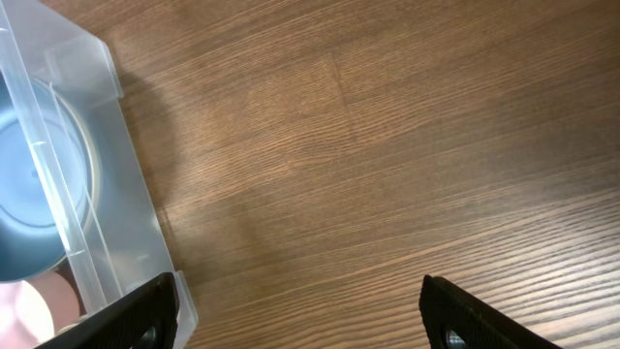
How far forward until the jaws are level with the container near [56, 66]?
about 0.202 m

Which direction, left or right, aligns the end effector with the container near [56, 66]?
left

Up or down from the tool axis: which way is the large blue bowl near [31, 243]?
down

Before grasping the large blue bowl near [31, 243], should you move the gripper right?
no

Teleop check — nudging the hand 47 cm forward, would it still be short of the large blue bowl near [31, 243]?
no

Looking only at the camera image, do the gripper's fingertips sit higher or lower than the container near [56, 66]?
lower

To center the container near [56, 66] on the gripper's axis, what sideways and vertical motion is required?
left by 0.212 m, up by 0.044 m

